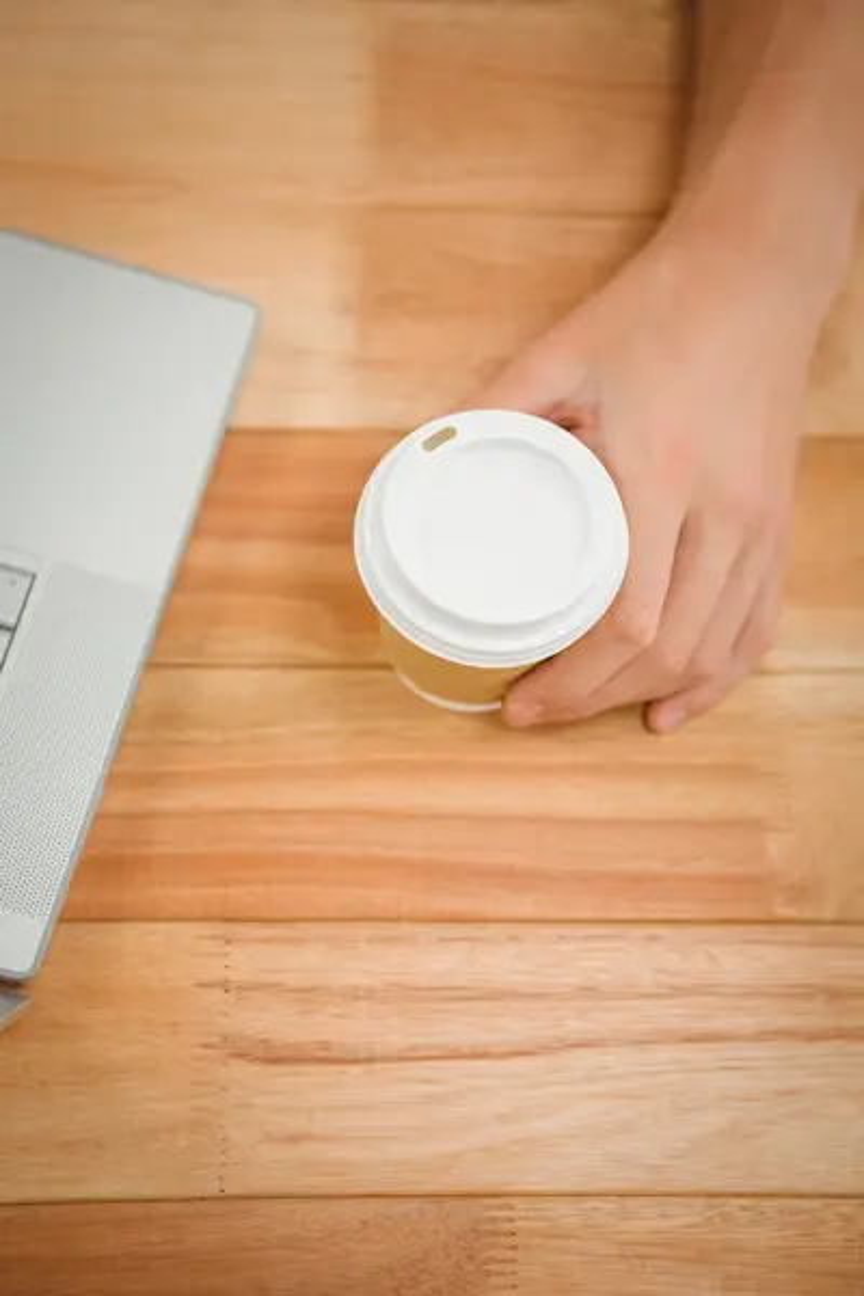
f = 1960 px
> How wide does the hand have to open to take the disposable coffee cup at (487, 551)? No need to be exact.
3 inches
